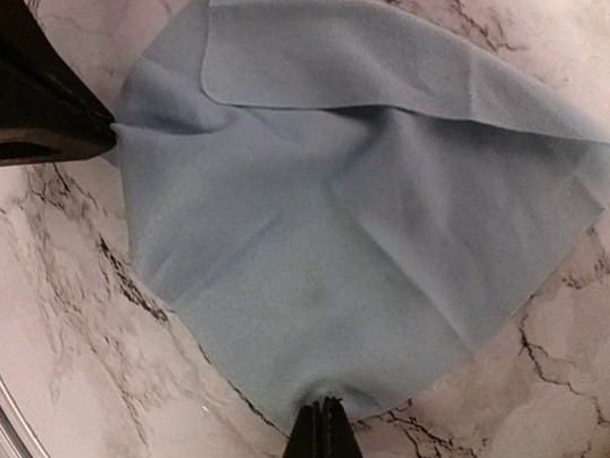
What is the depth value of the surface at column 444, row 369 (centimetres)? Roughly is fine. 9 centimetres
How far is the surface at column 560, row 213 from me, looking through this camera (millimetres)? 92 millimetres
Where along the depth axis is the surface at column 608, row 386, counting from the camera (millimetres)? 88 millimetres
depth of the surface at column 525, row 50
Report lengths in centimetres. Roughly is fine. 9 centimetres
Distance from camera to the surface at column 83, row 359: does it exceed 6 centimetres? yes
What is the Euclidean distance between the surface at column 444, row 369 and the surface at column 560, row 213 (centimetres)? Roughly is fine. 5 centimetres
